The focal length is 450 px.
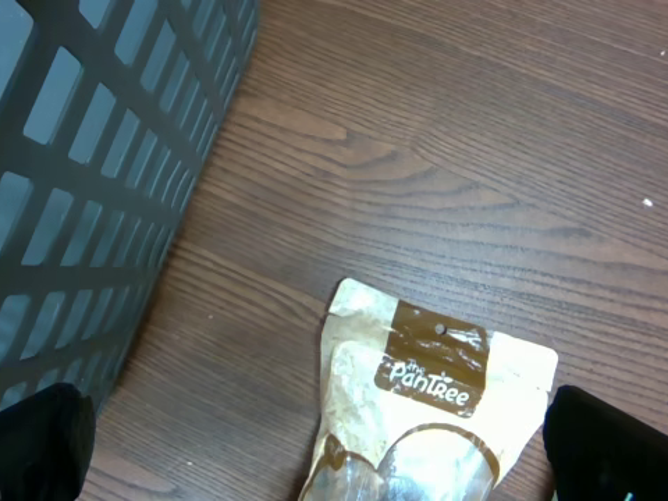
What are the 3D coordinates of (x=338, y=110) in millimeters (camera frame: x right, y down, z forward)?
(3, -103, 335)

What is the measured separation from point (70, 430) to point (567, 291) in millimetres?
324

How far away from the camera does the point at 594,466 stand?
81 millimetres

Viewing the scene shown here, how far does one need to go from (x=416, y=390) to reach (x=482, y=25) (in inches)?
10.56

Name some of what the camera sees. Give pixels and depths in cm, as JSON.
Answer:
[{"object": "pouch", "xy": [433, 376], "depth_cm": 30.4}]

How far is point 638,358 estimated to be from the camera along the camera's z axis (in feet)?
1.066

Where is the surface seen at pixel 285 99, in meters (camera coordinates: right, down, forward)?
(-0.036, -0.112, 0.335)

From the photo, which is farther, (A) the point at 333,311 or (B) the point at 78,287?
(A) the point at 333,311

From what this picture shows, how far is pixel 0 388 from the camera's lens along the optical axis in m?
0.155

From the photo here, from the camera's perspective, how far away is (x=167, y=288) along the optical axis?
0.323 meters

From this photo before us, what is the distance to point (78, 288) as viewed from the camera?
0.189 m

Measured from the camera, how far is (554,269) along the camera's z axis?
32.9 cm

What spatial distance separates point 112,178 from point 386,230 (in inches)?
7.70

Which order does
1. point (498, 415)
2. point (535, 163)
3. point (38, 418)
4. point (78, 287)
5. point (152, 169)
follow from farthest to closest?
point (535, 163), point (498, 415), point (152, 169), point (78, 287), point (38, 418)

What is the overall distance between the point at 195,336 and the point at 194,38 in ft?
0.655

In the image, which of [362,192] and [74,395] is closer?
[74,395]

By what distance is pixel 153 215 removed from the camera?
0.819 ft

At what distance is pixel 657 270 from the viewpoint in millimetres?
330
